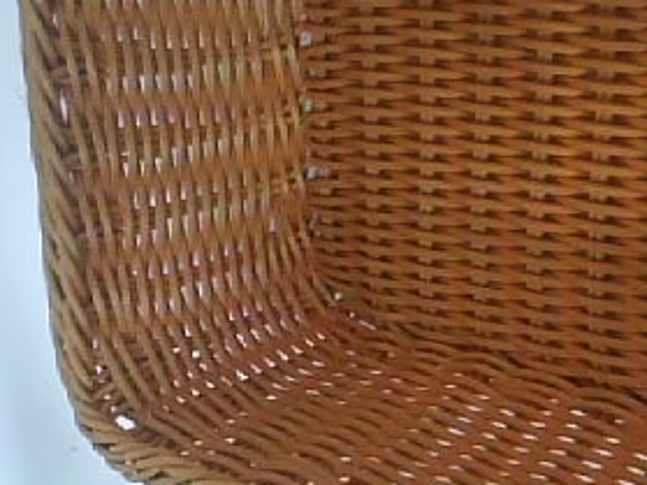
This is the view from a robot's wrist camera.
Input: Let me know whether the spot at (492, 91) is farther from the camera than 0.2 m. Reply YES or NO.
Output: YES
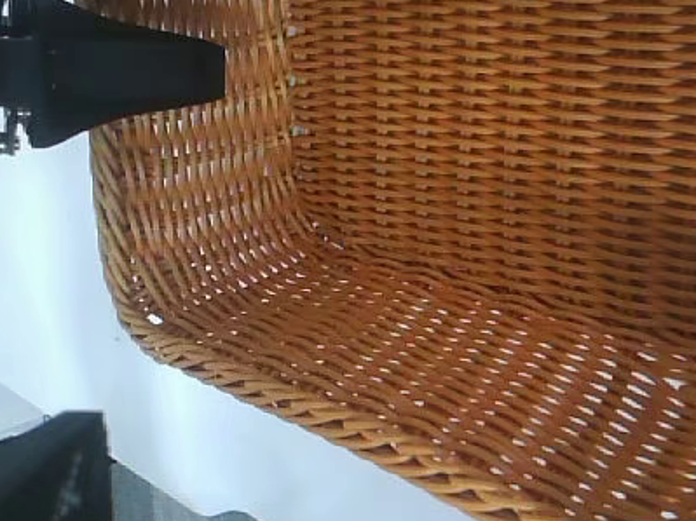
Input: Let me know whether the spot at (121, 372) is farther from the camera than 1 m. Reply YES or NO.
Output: NO
